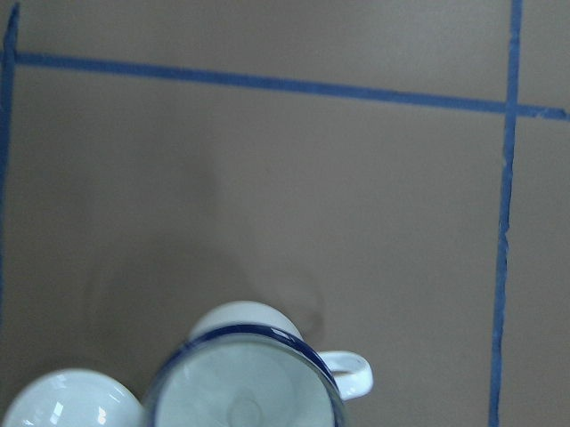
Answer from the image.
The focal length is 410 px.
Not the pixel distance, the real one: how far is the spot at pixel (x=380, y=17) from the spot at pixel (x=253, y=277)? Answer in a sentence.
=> The straight-line distance between the spot at pixel (x=380, y=17) and the spot at pixel (x=253, y=277) is 23.5 cm.
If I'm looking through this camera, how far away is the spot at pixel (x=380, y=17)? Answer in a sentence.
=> Seen from the camera, the spot at pixel (x=380, y=17) lies at a depth of 33.6 cm.
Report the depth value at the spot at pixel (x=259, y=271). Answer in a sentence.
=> The camera sees the spot at pixel (x=259, y=271) at a depth of 32.7 cm.
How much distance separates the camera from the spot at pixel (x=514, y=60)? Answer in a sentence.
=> The spot at pixel (x=514, y=60) sits 34.6 cm from the camera.
